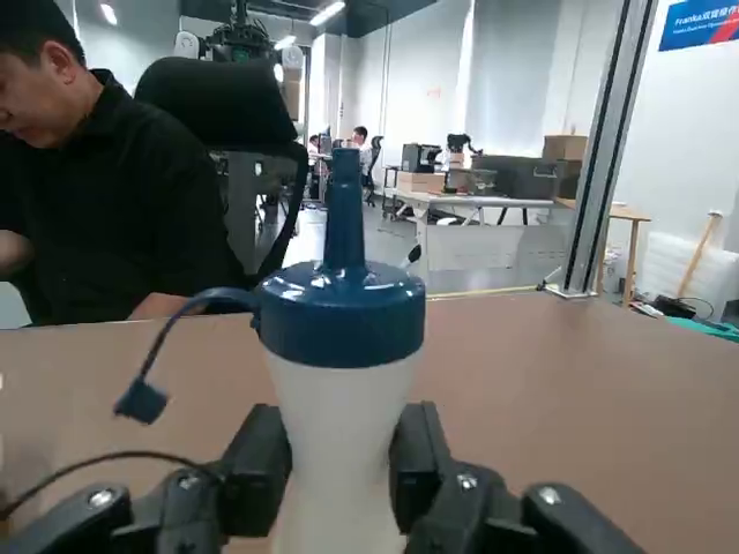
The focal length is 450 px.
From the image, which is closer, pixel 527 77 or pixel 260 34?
pixel 260 34

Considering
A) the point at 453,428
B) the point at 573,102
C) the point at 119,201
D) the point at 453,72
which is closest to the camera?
the point at 453,428

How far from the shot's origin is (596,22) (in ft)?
12.658

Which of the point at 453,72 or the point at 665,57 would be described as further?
the point at 453,72

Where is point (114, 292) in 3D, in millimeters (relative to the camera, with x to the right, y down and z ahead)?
(-437, 18, 750)

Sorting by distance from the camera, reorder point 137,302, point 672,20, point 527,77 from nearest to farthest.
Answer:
point 137,302 → point 672,20 → point 527,77

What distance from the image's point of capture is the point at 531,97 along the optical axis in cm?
450.0

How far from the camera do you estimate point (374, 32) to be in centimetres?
561.4

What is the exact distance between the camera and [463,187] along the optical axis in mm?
2447

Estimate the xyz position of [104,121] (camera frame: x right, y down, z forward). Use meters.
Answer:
(-0.411, -0.245, 0.678)

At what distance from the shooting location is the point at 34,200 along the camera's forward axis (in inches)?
28.37

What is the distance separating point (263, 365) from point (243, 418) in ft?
0.279

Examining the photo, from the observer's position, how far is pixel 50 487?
0.826 feet

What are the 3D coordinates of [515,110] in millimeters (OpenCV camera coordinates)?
(1502, -1812, 4689)

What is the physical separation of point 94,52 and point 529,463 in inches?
256.20

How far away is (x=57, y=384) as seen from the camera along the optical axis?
0.352 metres

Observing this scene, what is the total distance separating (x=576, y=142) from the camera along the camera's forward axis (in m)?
2.699

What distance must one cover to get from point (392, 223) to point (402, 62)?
2141mm

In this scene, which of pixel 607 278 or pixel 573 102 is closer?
pixel 607 278

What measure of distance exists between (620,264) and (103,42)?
19.452 feet

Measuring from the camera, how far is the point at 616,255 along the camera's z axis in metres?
3.327

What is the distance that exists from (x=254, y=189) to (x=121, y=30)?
558.3cm

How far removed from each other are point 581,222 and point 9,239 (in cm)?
97.2
